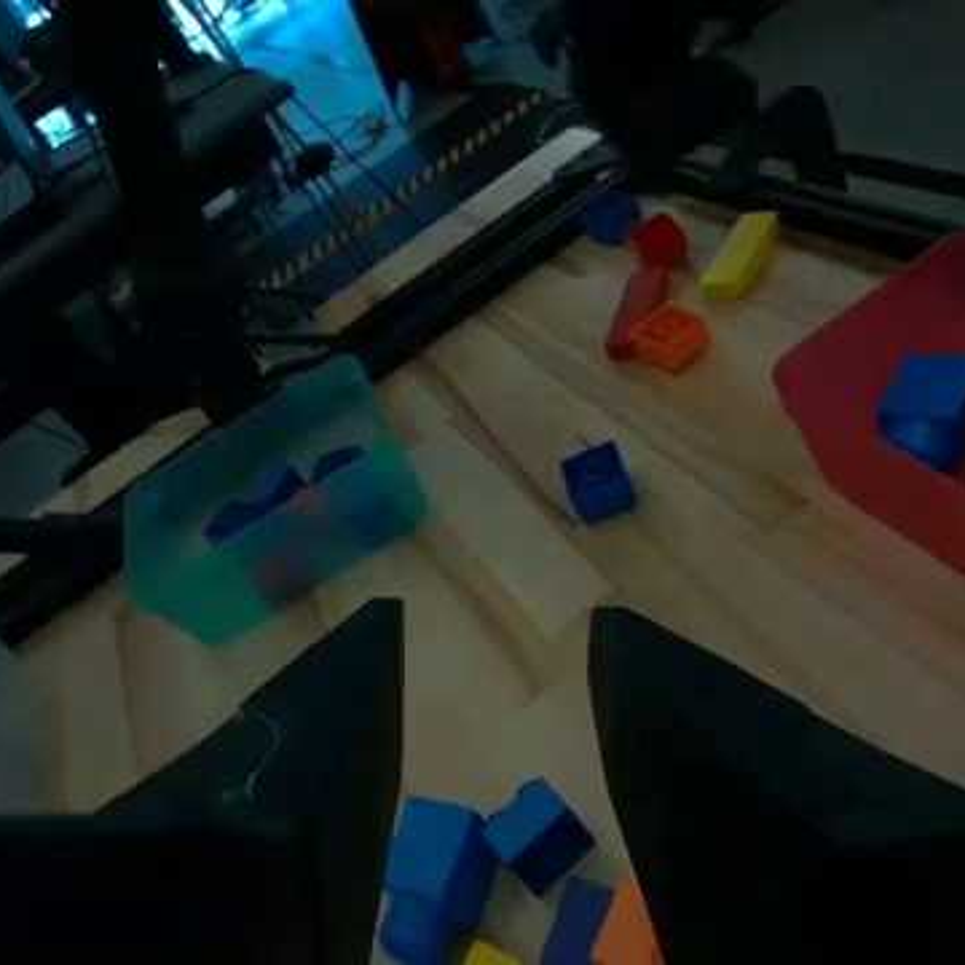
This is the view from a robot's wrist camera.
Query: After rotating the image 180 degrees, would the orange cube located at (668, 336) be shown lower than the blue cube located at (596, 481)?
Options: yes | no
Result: yes
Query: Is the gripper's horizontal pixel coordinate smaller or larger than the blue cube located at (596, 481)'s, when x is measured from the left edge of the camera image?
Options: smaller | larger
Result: smaller
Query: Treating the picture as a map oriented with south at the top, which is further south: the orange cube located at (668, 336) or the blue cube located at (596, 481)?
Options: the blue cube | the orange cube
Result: the orange cube
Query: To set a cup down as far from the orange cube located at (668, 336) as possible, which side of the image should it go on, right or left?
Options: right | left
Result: left
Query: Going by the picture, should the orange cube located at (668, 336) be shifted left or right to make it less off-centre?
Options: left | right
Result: left
